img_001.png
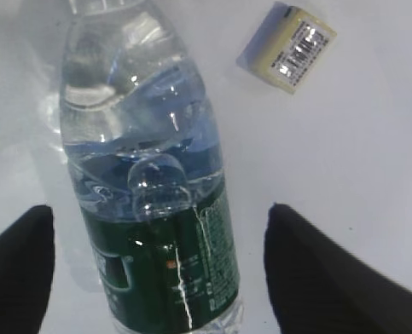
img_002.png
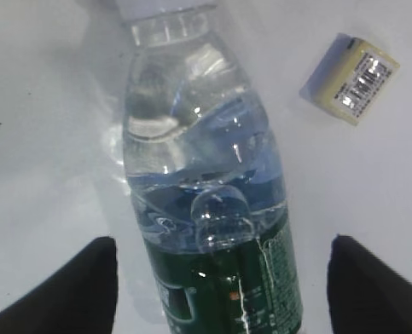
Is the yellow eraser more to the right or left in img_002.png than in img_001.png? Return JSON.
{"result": "right"}

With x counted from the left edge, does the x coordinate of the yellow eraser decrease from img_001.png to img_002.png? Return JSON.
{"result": "no"}

